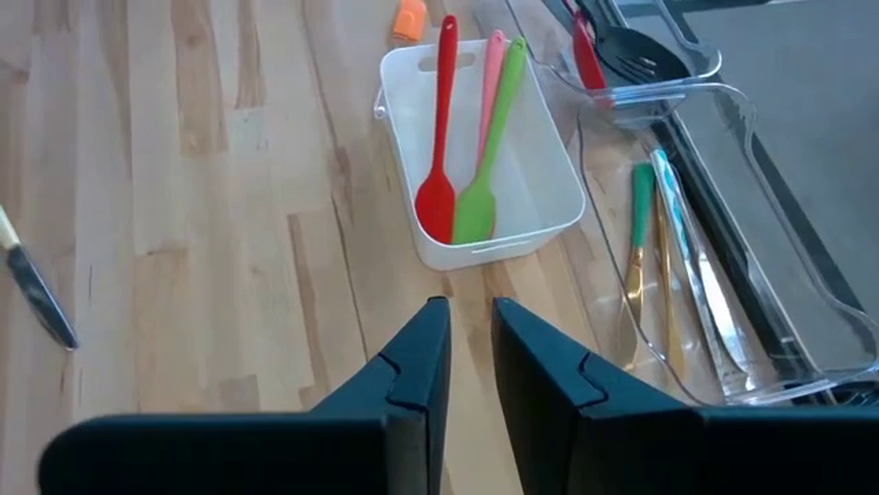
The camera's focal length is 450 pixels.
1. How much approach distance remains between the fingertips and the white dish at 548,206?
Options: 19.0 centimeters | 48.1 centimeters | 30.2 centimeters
30.2 centimeters
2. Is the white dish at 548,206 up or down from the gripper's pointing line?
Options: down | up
down
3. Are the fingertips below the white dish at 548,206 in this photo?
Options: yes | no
yes
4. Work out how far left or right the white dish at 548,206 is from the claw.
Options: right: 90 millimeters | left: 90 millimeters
right: 90 millimeters
